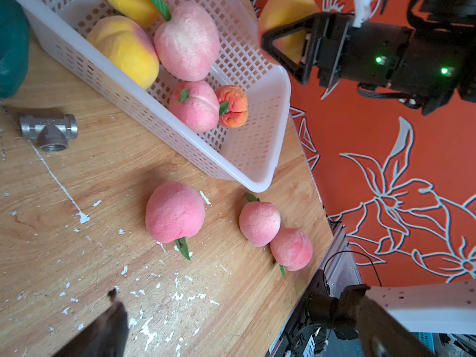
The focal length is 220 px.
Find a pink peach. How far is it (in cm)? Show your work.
Position in the image: (259, 219)
Edges: (259, 201), (259, 246)
Span in the image = 246 - 201 = 45 px
Real span ≈ 7.4 cm
Distance = focal length × real span / span in the image = 220 × 7.4 / 45 = 36.2 cm
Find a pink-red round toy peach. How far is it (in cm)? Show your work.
Position in the image: (176, 208)
Edges: (145, 218), (203, 202)
Span in the image = √((203 - 145)² + (218 - 202)²) = 60 px
Real span ≈ 7.3 cm
Distance = focal length × real span / span in the image = 220 × 7.3 / 60 = 26.8 cm
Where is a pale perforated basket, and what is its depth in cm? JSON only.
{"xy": [239, 153], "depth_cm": 39.4}
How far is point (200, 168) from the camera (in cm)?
36.6
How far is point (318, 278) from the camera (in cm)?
56.3
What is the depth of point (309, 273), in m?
0.552
